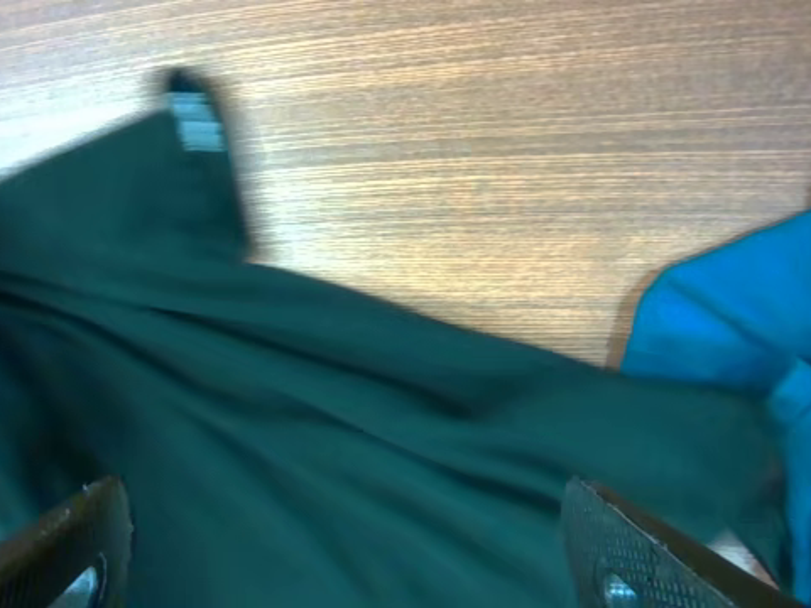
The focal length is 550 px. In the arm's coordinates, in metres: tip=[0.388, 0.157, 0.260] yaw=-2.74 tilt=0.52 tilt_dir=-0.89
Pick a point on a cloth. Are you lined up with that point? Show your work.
Cloth: at (347, 441)
Where the gripper would land: (422, 383)
Error right in the picture ≈ -0.048 m
Error up in the picture ≈ -0.039 m
Picture right, in the arm's axes = (cos(yaw), sin(yaw)) = (cos(-2.74), sin(-2.74)) = (-0.920, -0.391)
Picture up, in the arm's axes = (-sin(yaw), cos(yaw)) = (0.391, -0.920)
Move = error right × picture right + error up × picture up = -0.048 × (-0.920, -0.391) + (-0.039) × (0.391, -0.920) = (0.029, 0.055) m
Target = tip + move = (0.388, 0.157) + (0.029, 0.055) = (0.417, 0.212) m
Distance to move = √(0.029² + 0.055²) = 0.062 m
Lined up (within 0.02 m)? 0.062 ≥ 0.02, so no
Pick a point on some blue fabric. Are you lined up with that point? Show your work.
Blue fabric: at (752, 321)
Where the gripper would land: (422, 383)
Error right in the picture ≈ 0.194 m
Error up in the picture ≈ 0.040 m
Picture right, in the arm's axes = (cos(yaw), sin(yaw)) = (cos(-2.74), sin(-2.74)) = (-0.920, -0.391)
Picture up, in the arm's axes = (-sin(yaw), cos(yaw)) = (0.391, -0.920)
Move = error right × picture right + error up × picture up = 0.194 × (-0.920, -0.391) + 0.040 × (0.391, -0.920) = (-0.163, -0.113) m
Target = tip + move = (0.388, 0.157) + (-0.163, -0.113) = (0.225, 0.044) m
Distance to move = √((-0.163)² + (-0.113)²) = 0.198 m
Lined up (within 0.02 m)? 0.198 ≥ 0.02, so no
